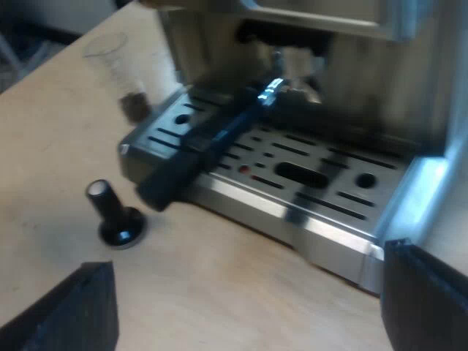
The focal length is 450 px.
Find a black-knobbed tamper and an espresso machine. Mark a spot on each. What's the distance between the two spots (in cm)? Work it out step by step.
Black-knobbed tamper: pixel (115, 216), depth ≈ 45.1 cm
Espresso machine: pixel (431, 102), depth ≈ 38.0 cm
Difference in the image plane ≈ 30.4 cm
Depth difference = 45.1 - 38.0 = 7.1 cm
Straight-line distance = √(difference in the image plane² + depth difference²) = √(30.4² + 7.1²) = 31.2 cm
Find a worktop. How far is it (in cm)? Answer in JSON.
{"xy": [219, 292], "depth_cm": 41.1}
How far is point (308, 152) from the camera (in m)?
0.436
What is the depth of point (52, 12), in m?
2.175
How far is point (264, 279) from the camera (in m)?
0.413
